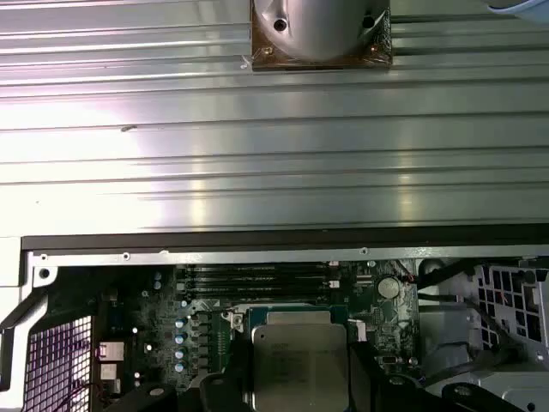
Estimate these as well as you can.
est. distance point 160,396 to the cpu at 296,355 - 0.064 meters
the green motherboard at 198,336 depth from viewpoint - 0.330 meters
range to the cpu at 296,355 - 0.143 meters
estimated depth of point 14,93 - 0.399 meters
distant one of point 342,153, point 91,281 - point 342,153
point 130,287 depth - 0.342 meters
